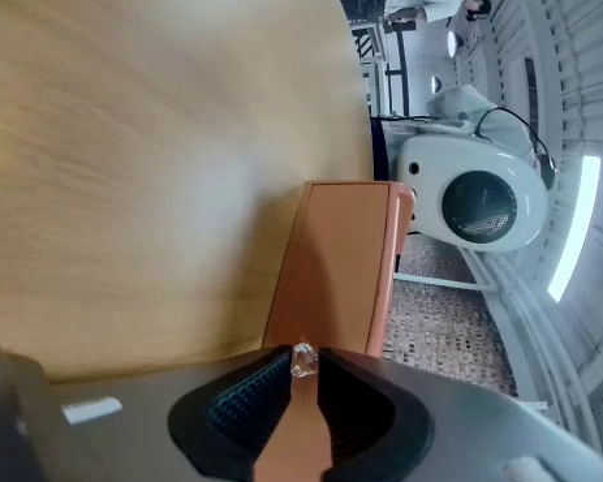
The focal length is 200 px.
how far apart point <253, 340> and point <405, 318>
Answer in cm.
245.5 cm

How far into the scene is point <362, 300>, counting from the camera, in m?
0.100 m

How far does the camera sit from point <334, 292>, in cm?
10.7 cm

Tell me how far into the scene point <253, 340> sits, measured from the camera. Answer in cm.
10.0 cm

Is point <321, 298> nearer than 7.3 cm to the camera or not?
no

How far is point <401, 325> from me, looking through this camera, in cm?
196.1 cm

